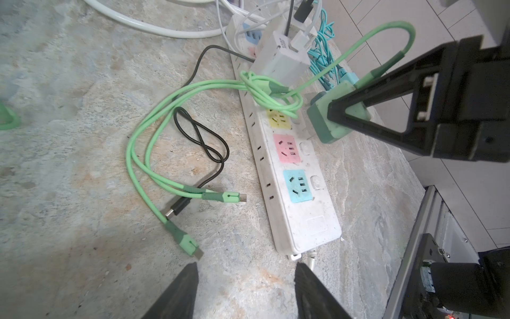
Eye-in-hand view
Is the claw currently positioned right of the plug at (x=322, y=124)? No
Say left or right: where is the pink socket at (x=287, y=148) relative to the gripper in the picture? Right
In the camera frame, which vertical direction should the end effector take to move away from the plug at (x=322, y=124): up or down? Down
